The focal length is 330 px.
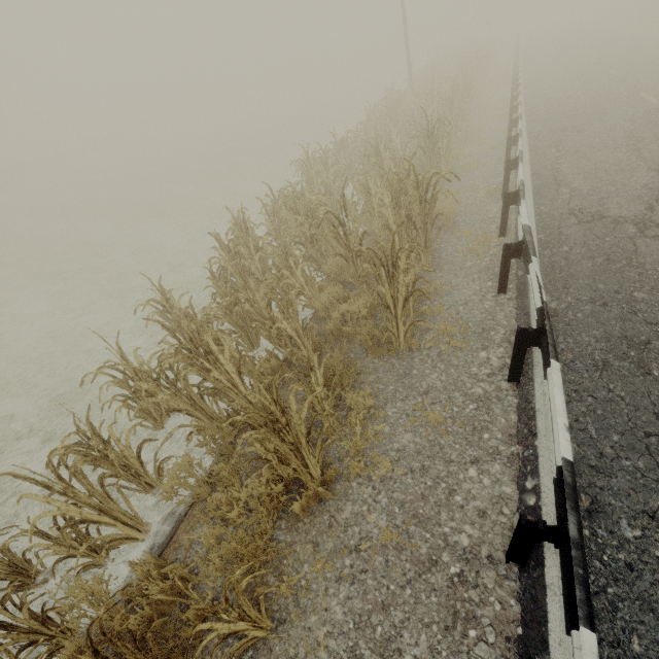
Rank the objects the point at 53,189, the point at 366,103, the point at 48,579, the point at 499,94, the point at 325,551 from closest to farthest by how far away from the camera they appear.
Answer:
the point at 325,551, the point at 48,579, the point at 499,94, the point at 366,103, the point at 53,189

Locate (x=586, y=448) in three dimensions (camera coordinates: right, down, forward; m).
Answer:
(2.51, 1.16, 3.22)

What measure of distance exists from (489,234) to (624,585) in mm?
6166

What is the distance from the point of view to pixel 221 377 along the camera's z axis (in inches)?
162

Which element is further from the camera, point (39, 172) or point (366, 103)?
point (39, 172)

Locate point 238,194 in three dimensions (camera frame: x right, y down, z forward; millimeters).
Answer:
(-4572, -6793, 16531)

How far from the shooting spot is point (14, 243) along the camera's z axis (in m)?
19.4

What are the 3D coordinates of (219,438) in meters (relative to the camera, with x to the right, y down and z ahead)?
(-1.44, 1.43, 4.33)

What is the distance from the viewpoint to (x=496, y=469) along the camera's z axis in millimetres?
3385

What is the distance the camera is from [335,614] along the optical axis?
9.25 feet

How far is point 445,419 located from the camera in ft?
13.1

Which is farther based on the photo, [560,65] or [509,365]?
[560,65]

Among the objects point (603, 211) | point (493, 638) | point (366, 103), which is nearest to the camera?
point (493, 638)

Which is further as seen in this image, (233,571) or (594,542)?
(233,571)

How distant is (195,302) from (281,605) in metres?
7.37

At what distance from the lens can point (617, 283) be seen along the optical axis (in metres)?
4.79

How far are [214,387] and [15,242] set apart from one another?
23745 millimetres

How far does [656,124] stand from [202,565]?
14.2 m

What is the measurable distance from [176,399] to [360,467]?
2.47 meters

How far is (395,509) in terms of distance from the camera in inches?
132

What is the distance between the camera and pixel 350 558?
3.11 m
